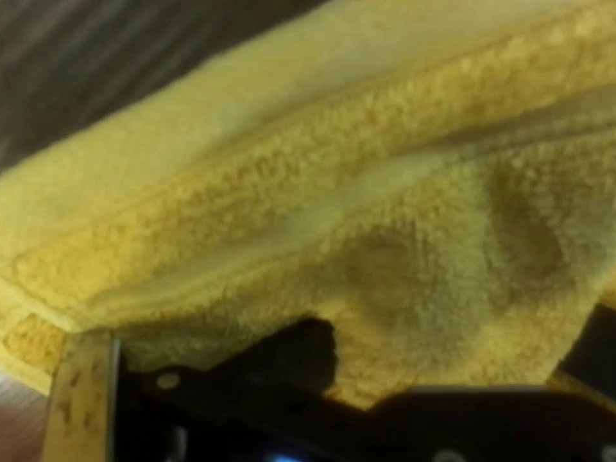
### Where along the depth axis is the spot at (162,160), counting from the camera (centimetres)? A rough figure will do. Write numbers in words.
ten centimetres

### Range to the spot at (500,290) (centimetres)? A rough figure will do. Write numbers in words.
thirteen centimetres

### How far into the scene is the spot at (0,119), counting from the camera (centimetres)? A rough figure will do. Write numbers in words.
ten centimetres

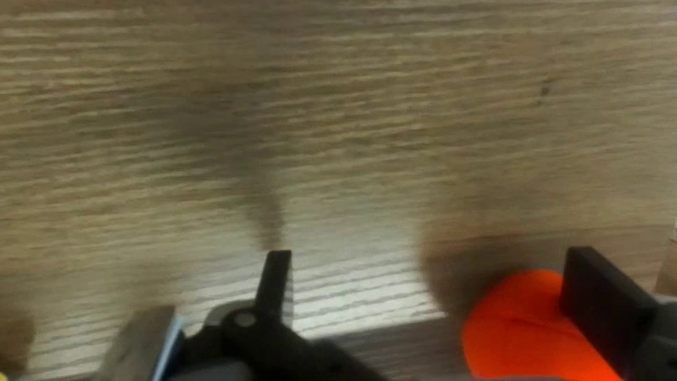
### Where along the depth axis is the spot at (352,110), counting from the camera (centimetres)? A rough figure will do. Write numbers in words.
fifteen centimetres

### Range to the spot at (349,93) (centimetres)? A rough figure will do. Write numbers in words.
fifteen centimetres

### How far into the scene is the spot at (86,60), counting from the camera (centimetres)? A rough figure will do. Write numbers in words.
thirteen centimetres

